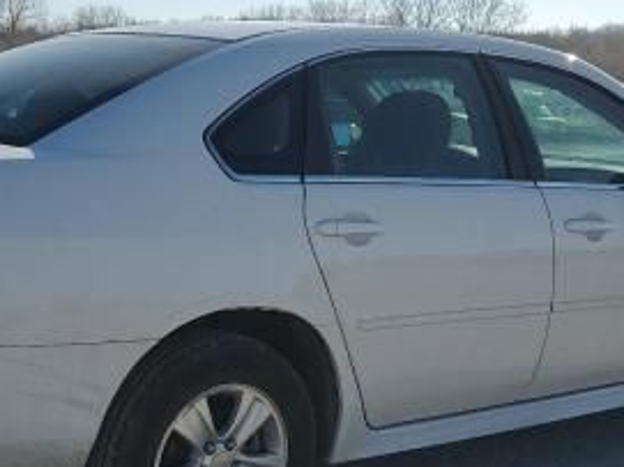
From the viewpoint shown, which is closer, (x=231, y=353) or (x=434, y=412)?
(x=231, y=353)

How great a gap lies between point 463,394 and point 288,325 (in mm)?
798

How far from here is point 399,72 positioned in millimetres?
4027

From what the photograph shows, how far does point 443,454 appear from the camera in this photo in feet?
15.6

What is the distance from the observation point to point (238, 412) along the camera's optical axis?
11.2 ft

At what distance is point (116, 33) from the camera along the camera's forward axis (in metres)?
4.18

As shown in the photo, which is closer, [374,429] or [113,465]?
[113,465]

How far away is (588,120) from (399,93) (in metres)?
0.98

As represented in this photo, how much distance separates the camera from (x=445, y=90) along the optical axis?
415 cm

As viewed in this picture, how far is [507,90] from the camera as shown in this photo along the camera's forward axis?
4.31m

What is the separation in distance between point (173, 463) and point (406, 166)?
125cm

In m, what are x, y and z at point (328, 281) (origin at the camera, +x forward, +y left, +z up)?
(3.51, -0.05, -0.15)

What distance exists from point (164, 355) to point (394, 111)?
4.04ft

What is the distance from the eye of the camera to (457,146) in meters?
4.06

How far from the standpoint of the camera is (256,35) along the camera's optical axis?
380 cm

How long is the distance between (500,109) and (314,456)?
1.45 metres

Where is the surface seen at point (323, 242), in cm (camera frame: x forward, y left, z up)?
(351, -3, -3)

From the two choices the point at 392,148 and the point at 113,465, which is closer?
the point at 113,465

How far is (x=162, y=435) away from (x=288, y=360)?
57cm

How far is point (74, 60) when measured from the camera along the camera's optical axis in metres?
3.85

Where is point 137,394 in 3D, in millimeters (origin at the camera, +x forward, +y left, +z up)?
(3157, 479, -441)
